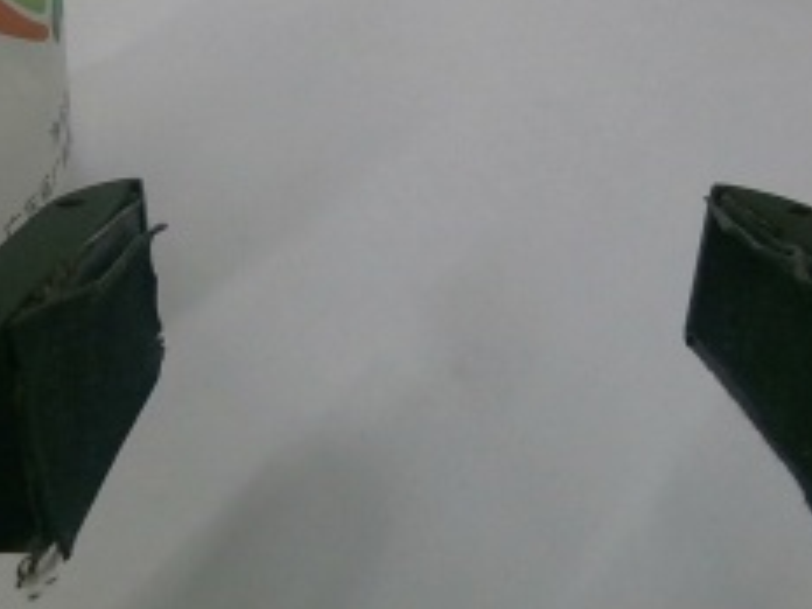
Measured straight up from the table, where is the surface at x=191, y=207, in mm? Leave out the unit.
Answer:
0
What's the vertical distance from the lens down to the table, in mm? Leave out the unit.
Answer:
140
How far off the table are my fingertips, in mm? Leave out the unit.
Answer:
50
